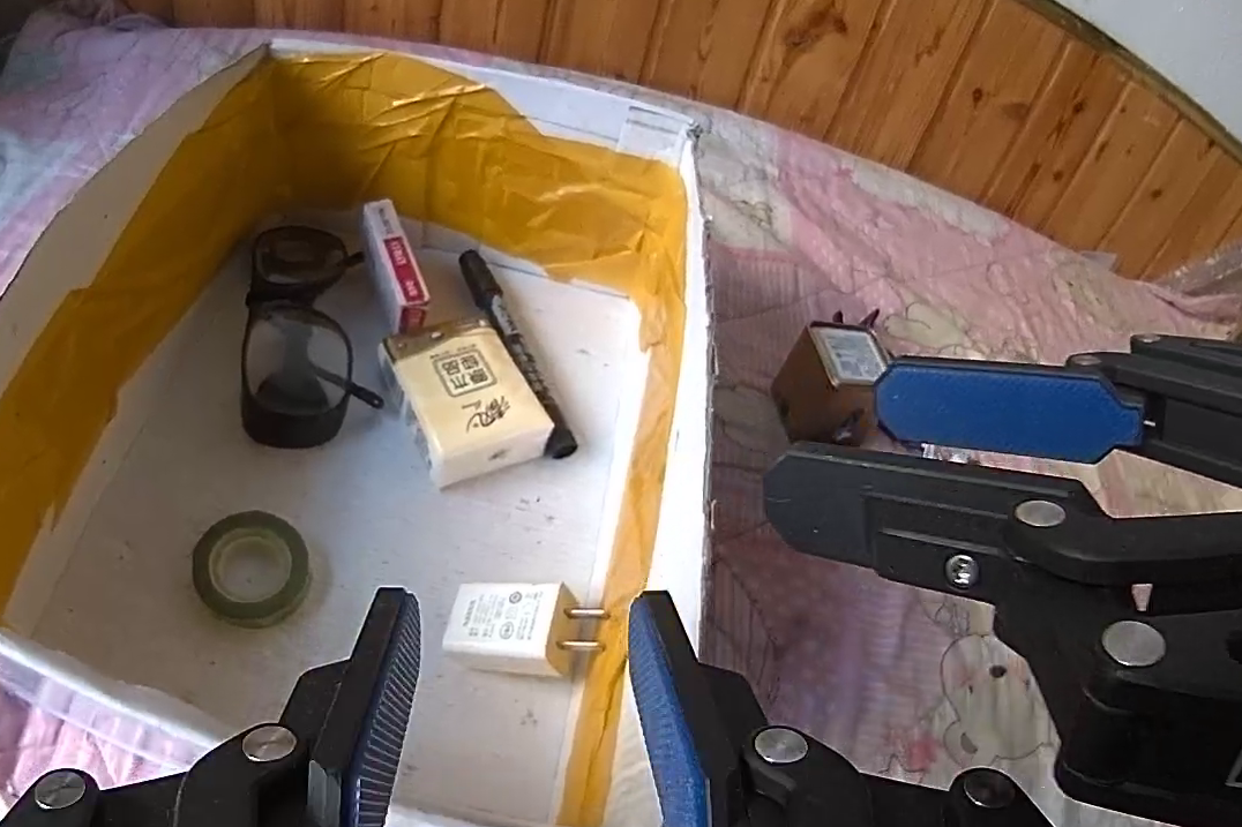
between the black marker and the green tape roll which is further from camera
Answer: The black marker
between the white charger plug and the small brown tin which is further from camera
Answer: The small brown tin
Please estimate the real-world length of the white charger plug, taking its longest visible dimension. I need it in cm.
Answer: 4.8 cm
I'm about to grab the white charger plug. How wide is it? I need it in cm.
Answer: 3.3 cm
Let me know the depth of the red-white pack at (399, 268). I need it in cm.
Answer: 32.9 cm
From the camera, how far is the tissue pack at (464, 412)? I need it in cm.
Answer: 30.2 cm
